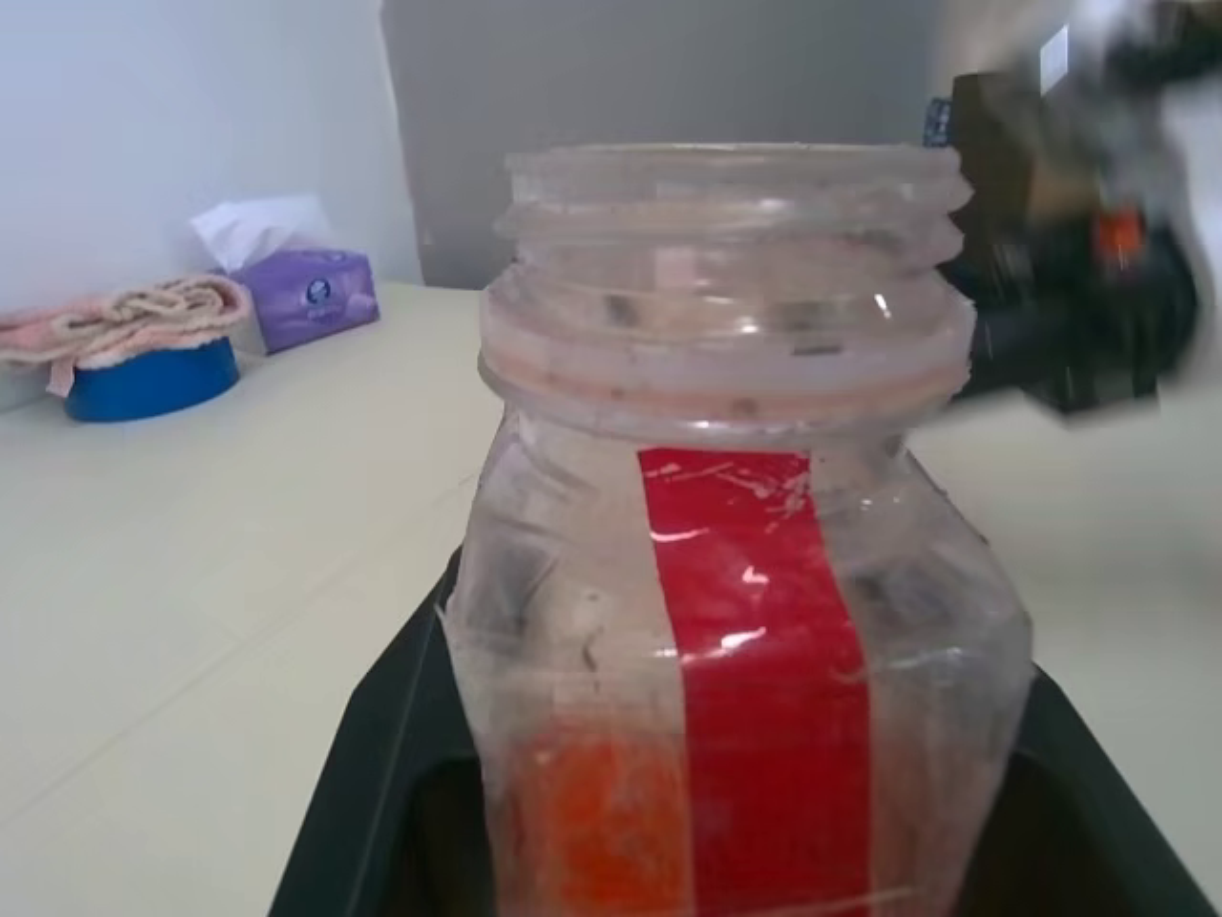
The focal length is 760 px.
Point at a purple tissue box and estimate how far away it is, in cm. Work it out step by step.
Position in the image: (312, 295)
Opposite edges: (294, 251), (322, 337)
Size in pixels = sqrt((322 - 294)^2 + (337 - 251)^2) = 90 px
True size: about 7.7 cm
Distance from the camera = focal length * true size / size in pixels = 760 * 7.7 / 90 = 65.0 cm
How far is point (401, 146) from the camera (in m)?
0.847
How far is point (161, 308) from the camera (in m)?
0.497
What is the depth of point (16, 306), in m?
0.536
